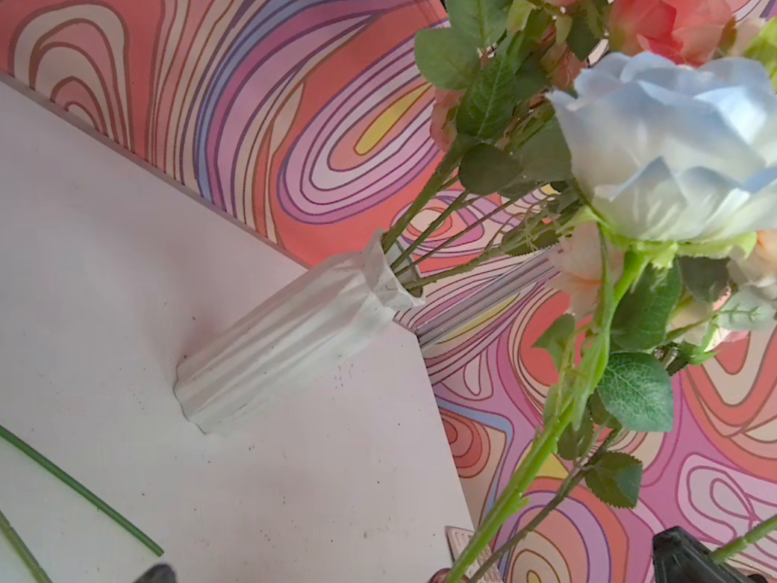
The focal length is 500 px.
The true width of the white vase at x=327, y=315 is eight centimetres.
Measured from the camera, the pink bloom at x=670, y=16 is twenty-five centimetres away.
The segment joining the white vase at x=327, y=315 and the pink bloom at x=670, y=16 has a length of twenty-nine centimetres.
